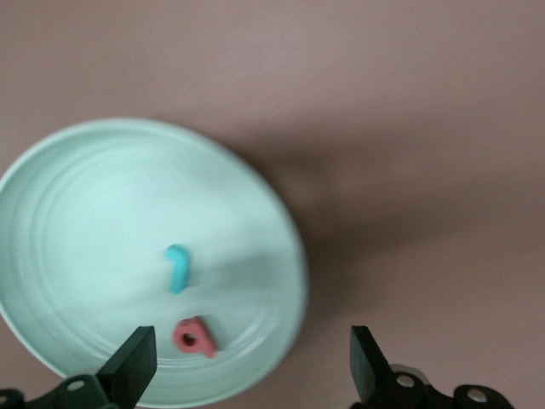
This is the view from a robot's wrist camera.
Q1. Where does the green plate near (108,192) sit, left or right, with respect to the gripper?
A1. Left

Q2. Looking through the gripper camera, what's the vertical distance between the gripper's aim line and the green plate near (108,192)?
A2. Up by 6.8 cm

Q3. Say the depth of the green plate near (108,192).
A3. 20.6 cm

